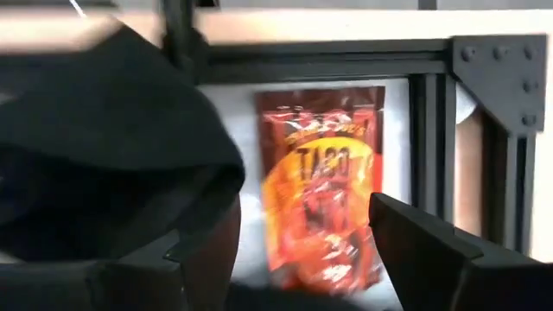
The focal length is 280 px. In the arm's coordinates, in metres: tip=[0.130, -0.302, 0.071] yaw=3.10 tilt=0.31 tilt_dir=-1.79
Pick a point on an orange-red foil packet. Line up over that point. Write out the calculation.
Orange-red foil packet: at (320, 123)
Spot straight below the gripper: (291, 180)
Gap right in the image ≈ 0.019 m
Gap up in the image ≈ 0.036 m
Image right, in the arm's axes = (cos(yaw), sin(yaw)) = (cos(3.10), sin(3.10)) = (-0.999, 0.042)
Image up, in the arm's axes = (-sin(yaw), cos(yaw)) = (-0.042, -0.999)
Move = gap right × image right + gap up × image up = 0.019 × (-0.999, 0.042) + 0.036 × (-0.042, -0.999) = (-0.020, -0.035) m
Target = tip + move = (0.130, -0.302) + (-0.020, -0.035) = (0.110, -0.337) m
Length of the move = √((-0.020)² + (-0.035)²) = 0.040 m
Already lined up (within 0.02 m)? 0.040 ≥ 0.02, so no
